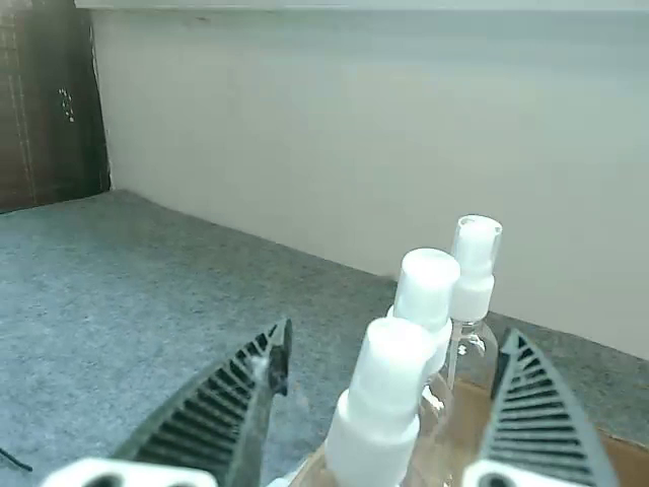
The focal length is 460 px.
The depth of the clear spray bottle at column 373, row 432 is 0.113 metres.
